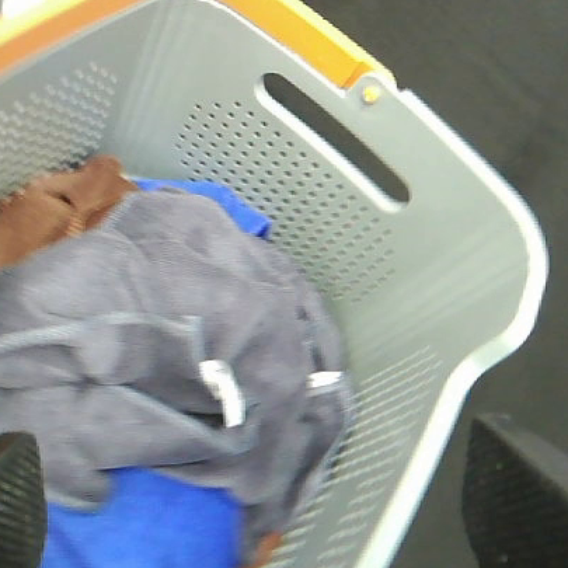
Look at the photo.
**Question:** How far across, left or right, is the blue cloth @ column 247, row 218 from the jaws?
**Answer:** 0.6 centimetres to the right

**Question:** How far across, left or right, is the grey perforated basket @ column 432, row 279 from the jaws?
1. 11.7 centimetres to the right
2. 11.7 centimetres to the left
**Answer:** 1

**Question:** How far across, left or right, is the grey cloth @ column 89, row 337 from the jaws?
1. 7.2 centimetres to the right
2. 7.2 centimetres to the left
**Answer:** 2

**Question:** Suppose you drive the end effector forward by 10 centimetres. Would you still come up short of the grey cloth @ column 89, row 337?
1. Yes
2. No
**Answer:** 1

**Question:** Teleop check — nudging the hand 20 centimetres forward, would it still be short of the blue cloth @ column 247, row 218?
1. Yes
2. No
**Answer:** 1

**Question:** how far do I still have to push forward to be even with the grey perforated basket
1. 102.9 centimetres
2. 55.0 centimetres
3. 29.4 centimetres
**Answer:** 3

